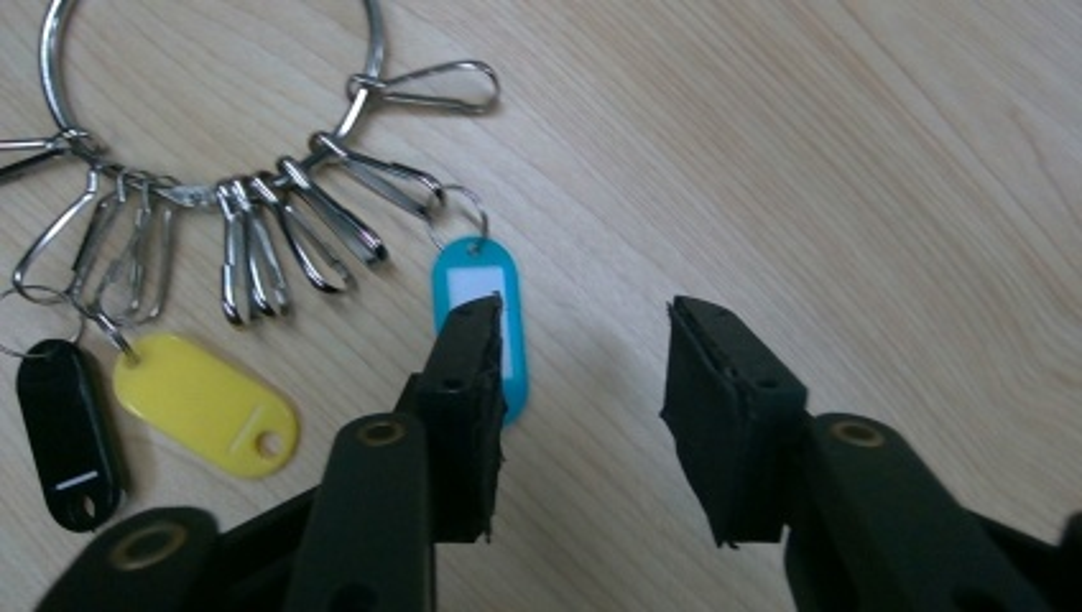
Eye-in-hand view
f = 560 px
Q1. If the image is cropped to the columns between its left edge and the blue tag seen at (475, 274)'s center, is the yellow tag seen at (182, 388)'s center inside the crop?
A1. Yes.

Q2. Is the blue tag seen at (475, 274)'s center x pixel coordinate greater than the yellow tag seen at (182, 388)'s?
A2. Yes.

